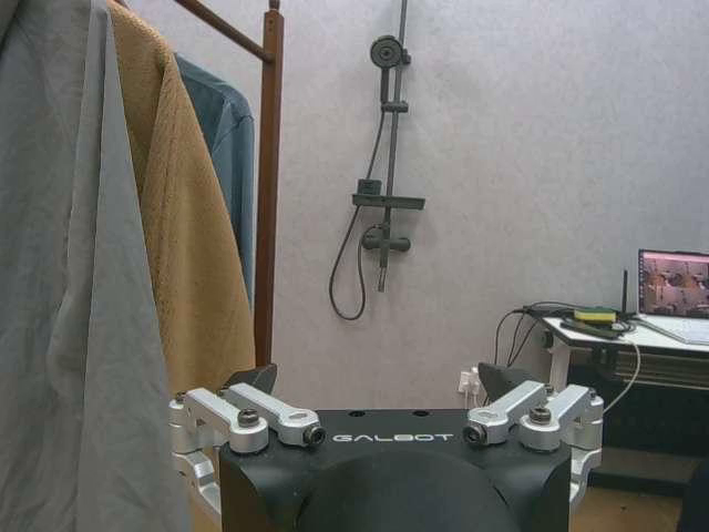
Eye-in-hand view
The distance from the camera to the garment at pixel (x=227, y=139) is 0.59 metres.
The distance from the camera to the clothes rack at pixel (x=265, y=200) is 1.05 metres.
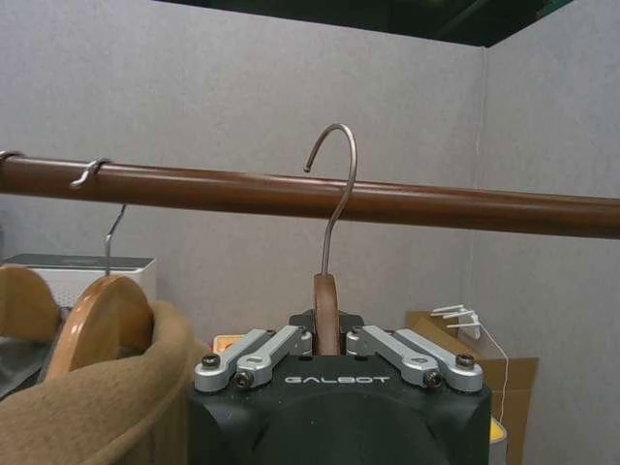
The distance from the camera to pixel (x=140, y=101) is 0.82 metres.
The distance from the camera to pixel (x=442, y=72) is 0.93 metres.
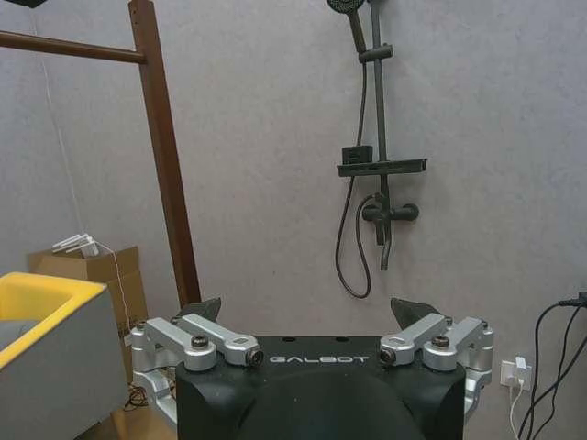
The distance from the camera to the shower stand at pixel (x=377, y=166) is 1.17 metres.
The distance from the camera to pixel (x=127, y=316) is 2.03 metres.
